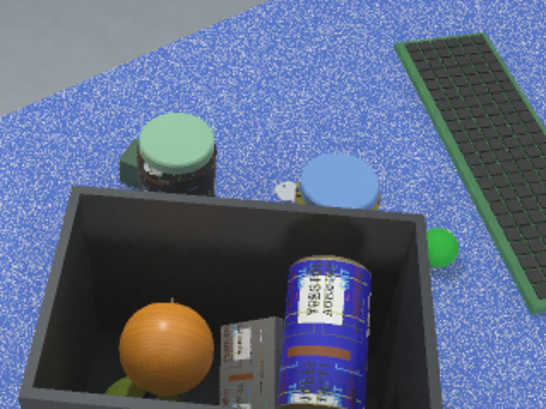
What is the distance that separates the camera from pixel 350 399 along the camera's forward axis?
0.679 meters

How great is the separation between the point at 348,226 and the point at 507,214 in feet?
1.107

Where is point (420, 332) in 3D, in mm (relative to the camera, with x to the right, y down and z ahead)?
(113, 98, 714)

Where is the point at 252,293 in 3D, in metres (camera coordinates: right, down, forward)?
(-0.020, 0.084, 0.860)

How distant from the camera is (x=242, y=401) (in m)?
0.738

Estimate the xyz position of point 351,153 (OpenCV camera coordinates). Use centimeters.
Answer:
(9.6, -6.3, 111.5)

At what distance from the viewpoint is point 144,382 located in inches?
28.99

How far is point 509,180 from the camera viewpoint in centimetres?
108.4

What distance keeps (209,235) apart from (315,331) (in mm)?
149

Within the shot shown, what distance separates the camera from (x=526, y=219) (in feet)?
3.427

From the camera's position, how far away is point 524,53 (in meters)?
1.258

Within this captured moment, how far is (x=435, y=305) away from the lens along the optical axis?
3.220ft

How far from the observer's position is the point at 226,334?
768 mm

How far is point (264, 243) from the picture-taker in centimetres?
80.0
